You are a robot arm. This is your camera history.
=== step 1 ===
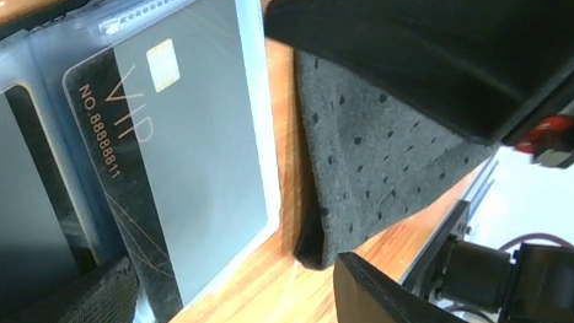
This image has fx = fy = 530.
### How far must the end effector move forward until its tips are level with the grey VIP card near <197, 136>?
2.2 cm

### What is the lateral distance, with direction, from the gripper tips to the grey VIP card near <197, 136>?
left: 1.0 cm

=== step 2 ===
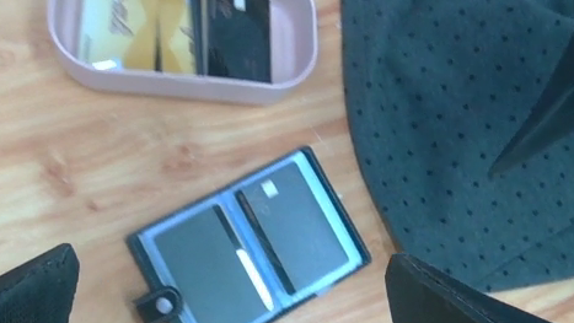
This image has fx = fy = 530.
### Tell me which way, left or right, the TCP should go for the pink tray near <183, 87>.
left

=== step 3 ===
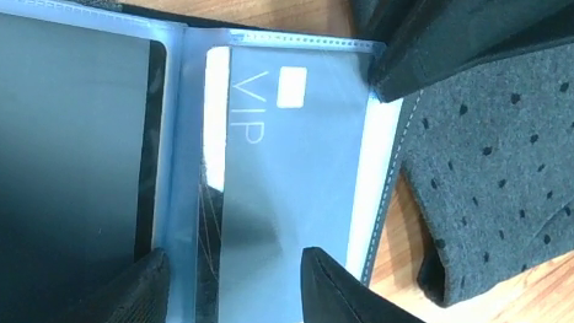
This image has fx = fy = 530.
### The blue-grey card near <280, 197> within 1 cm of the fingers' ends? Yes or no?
no

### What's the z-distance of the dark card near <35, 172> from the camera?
12.2 cm

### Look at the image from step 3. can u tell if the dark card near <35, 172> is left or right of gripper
left

